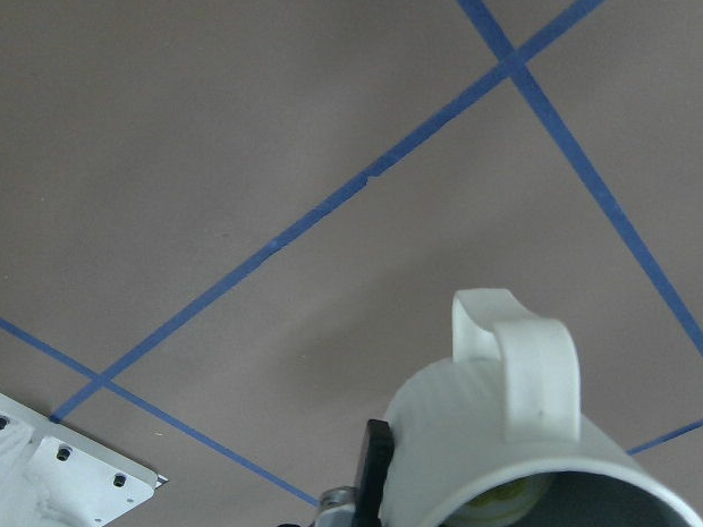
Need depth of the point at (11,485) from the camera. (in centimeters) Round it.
46 cm

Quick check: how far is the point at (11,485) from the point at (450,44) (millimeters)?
503 mm

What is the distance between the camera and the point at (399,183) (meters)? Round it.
0.33 m

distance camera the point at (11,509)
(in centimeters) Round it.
46 cm

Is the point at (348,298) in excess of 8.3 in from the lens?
yep

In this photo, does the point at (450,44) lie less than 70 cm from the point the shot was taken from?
yep

